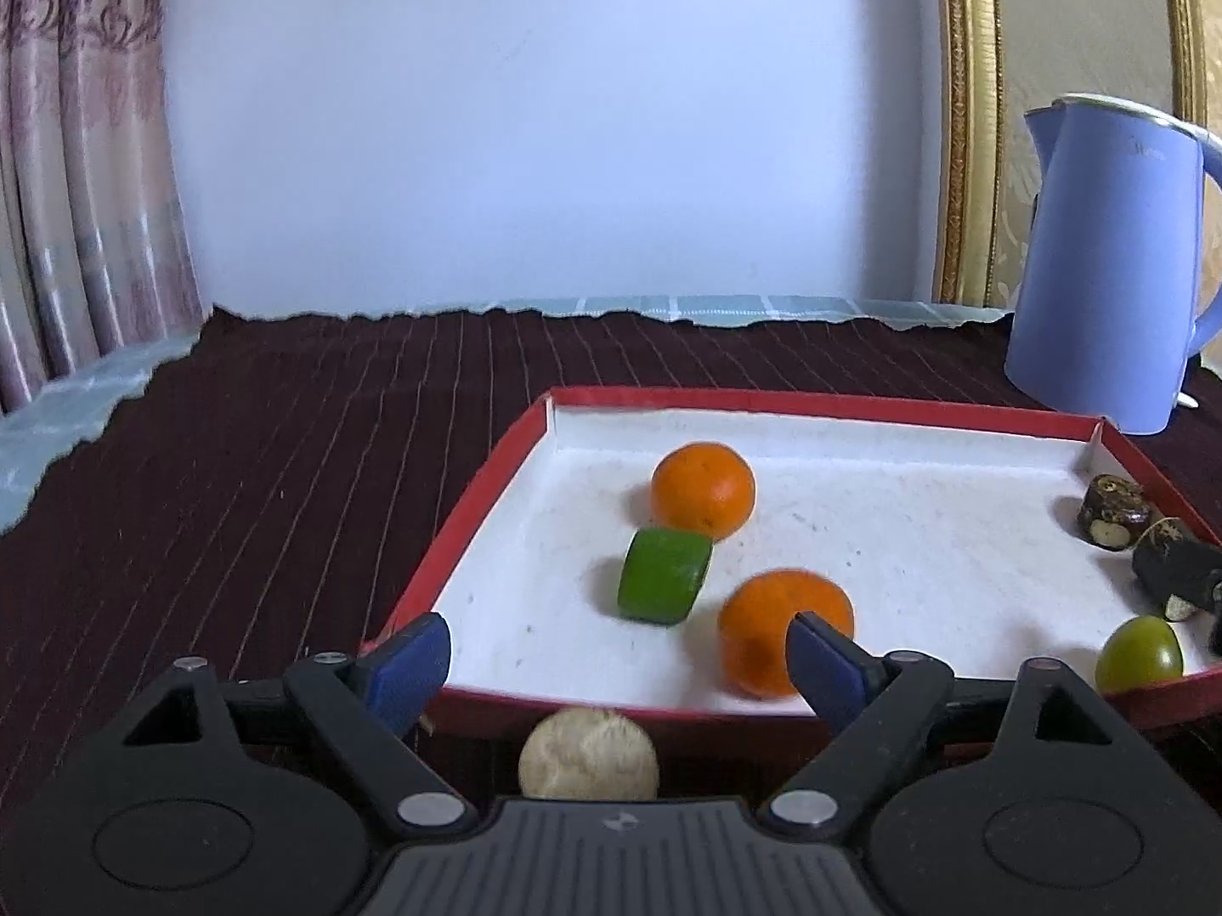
Q: In a swap of the blue kettle and the orange located at (755, 619), is the blue kettle's trip across the image toward the right or left?
A: Left.
Q: After turning the picture upside down, would the blue kettle end up nearer the bottom edge than the green fruit located at (665, 562)?
A: Yes.
Q: Does dragging the blue kettle rightward take it away from the middle of the image?
A: Yes.
